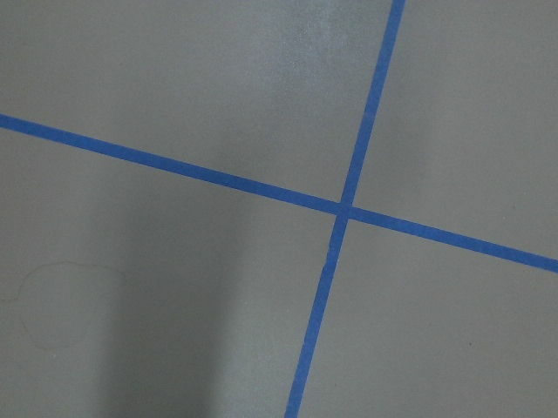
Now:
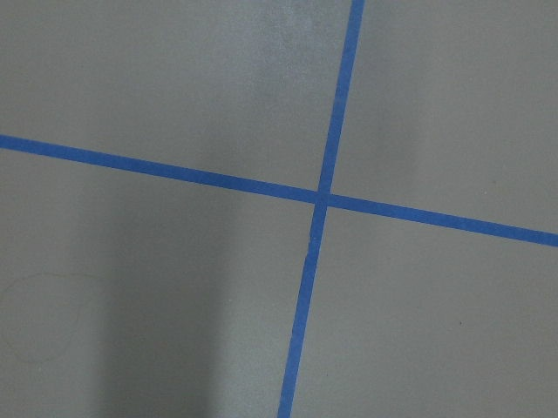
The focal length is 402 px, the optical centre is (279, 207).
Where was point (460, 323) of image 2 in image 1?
[470, 344]
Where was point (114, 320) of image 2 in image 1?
[131, 313]
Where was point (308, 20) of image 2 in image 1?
[343, 36]
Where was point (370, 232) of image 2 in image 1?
[388, 247]
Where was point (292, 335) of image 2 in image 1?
[304, 343]
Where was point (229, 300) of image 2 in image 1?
[245, 303]
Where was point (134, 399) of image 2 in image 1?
[144, 393]
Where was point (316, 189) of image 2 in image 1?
[338, 201]
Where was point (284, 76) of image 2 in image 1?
[316, 88]
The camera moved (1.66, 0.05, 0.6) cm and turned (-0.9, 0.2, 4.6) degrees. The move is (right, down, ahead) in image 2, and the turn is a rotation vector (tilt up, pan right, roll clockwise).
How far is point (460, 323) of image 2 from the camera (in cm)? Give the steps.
Same point in image 1: (470, 344)
Lens distortion: small
Without the rotation = (470, 344) rotated by (0.9, -0.2, -4.6) degrees = (477, 321)
Disparity in x = 477 - 460 = 17 px
Pixels from centre = 477 - 279 = 198 px
Depth = (focal length × move right - pixels from centre × move ahead) / disparity = (402 × 1.66 - 198 × 0.6) / 17 = (667.32 - 118.8) / 17 = 548.52 / 17 = 32.3 cm
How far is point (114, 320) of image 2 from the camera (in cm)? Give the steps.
Same point in image 1: (131, 313)
Lens distortion: small
Without the rotation = (131, 313) rotated by (0.9, -0.2, -4.6) degrees = (139, 318)
Disparity in x = 139 - 114 = 25 px
Pixels from centre = 139 - 279 = -140 px
Depth = (focal length × move right - pixels from centre × move ahead) / disparity = (402 × 1.66 - (-140) × 0.6) / 25 = (667.32 - (-84)) / 25 = 751.32 / 25 = 30.1 cm
